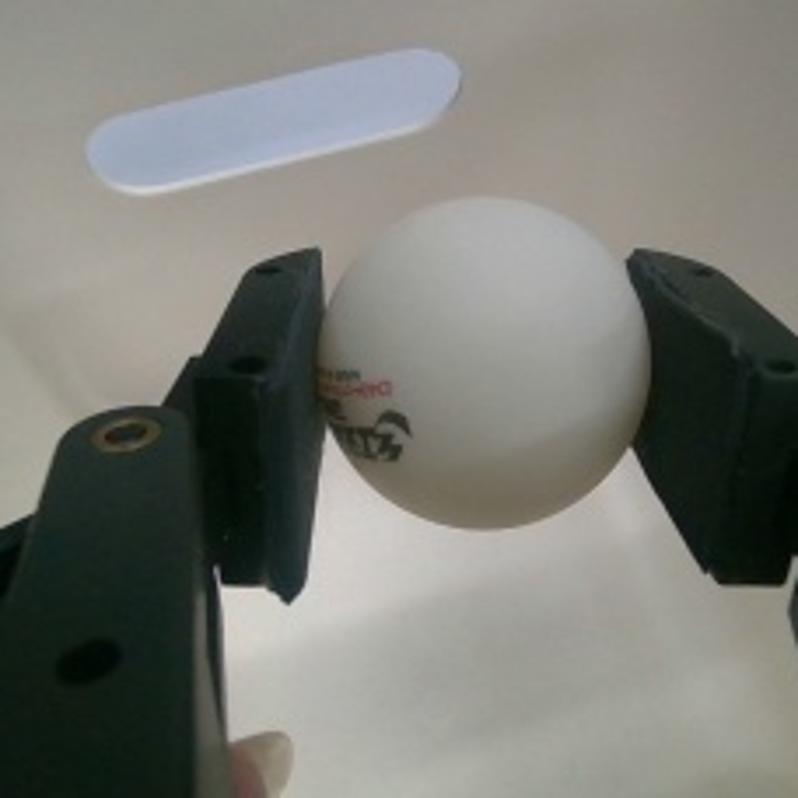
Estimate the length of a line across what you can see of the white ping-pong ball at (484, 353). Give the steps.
Physical size ≈ 4.5 cm
Endpoints: (484, 201), (484, 526)
Size in pixels = 526 - 201 = 325 px
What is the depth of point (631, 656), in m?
0.214
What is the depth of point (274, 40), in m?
0.145
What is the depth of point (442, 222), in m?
0.103
